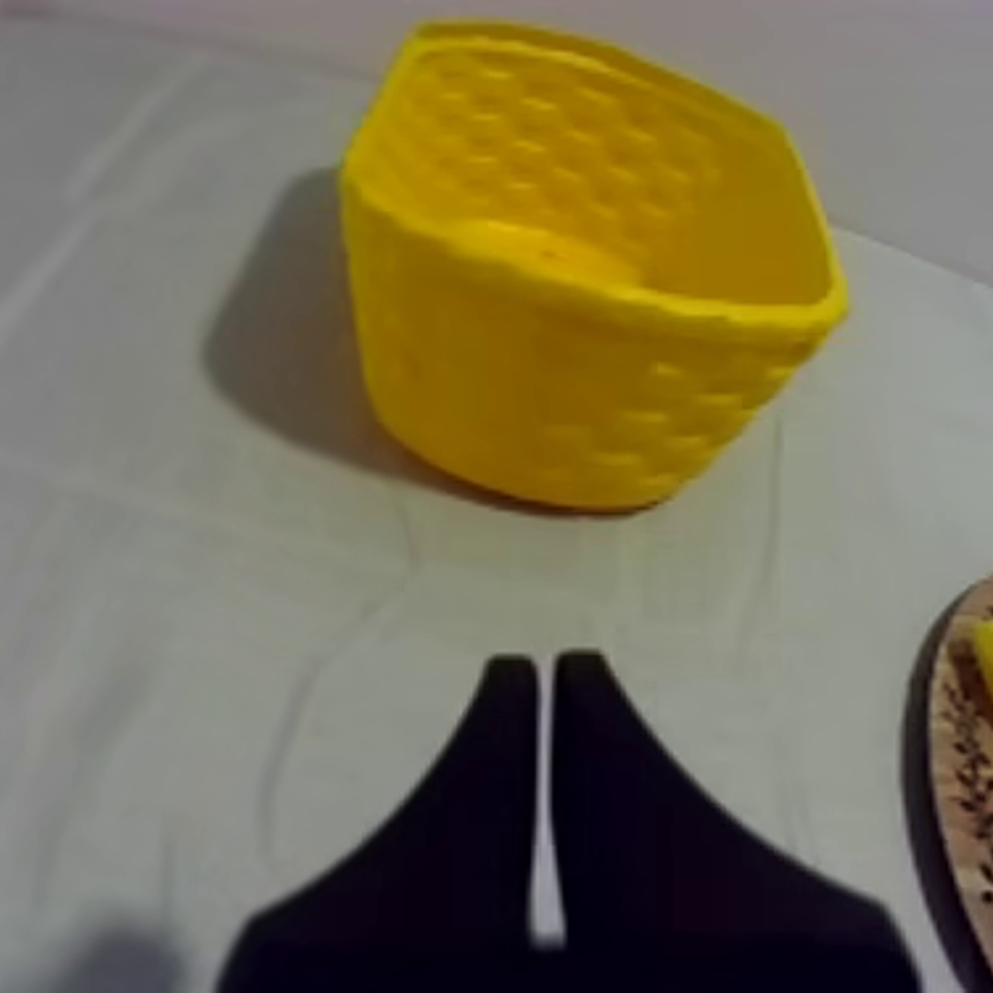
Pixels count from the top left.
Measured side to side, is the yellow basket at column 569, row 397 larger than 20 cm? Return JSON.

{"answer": false}

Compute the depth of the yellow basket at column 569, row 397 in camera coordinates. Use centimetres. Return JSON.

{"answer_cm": 34.7}

